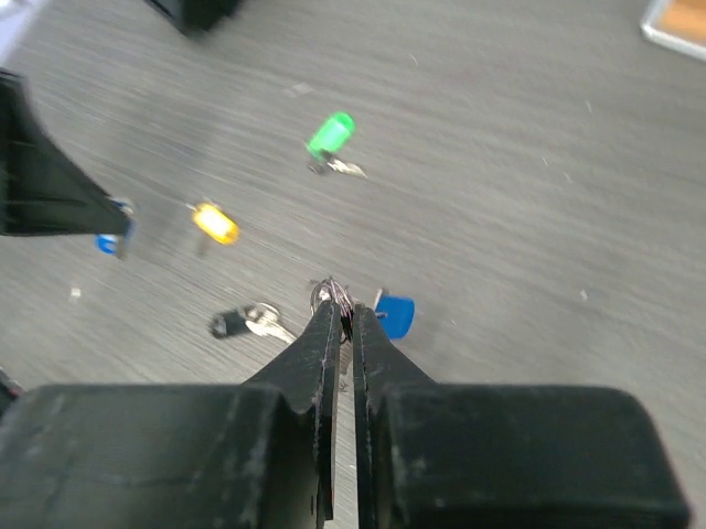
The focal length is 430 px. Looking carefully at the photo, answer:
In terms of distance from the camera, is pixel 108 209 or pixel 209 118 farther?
pixel 209 118

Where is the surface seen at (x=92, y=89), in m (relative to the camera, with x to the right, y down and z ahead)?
(-0.303, -0.201, 0.493)

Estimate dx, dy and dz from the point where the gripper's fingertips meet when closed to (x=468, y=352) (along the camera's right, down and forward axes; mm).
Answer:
(84, 45, 159)

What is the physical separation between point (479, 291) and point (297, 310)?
0.470 ft

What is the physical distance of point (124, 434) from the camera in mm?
32

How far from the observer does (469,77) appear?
370mm

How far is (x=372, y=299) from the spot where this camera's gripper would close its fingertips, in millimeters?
189

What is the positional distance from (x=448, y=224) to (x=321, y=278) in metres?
0.11

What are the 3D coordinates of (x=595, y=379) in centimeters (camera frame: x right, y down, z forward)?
(15.9, 7.7, 28.3)

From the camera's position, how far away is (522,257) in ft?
1.04

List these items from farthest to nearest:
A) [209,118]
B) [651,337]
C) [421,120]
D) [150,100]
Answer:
1. [150,100]
2. [209,118]
3. [421,120]
4. [651,337]

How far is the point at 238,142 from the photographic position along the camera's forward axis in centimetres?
41.6

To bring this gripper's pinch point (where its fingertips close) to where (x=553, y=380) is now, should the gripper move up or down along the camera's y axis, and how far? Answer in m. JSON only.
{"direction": "down", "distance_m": 0.061}

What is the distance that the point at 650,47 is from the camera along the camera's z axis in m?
0.34

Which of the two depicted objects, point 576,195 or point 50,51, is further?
point 50,51

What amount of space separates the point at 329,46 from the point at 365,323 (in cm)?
37.8

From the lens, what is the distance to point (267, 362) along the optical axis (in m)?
0.34

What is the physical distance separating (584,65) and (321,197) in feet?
0.79

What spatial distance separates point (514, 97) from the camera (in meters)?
0.35

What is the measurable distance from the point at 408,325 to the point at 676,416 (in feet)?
0.58

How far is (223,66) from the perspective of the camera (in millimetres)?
450

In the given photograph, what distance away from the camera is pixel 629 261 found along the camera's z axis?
0.30 m

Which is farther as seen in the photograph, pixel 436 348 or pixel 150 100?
pixel 150 100

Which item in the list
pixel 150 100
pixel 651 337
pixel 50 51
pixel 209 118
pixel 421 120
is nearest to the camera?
pixel 651 337

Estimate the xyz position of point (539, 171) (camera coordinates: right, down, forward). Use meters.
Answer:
(0.143, -0.072, 0.332)

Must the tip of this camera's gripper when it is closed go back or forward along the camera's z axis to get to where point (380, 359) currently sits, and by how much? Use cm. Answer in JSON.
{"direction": "back", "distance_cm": 5.5}

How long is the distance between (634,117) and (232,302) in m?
0.35
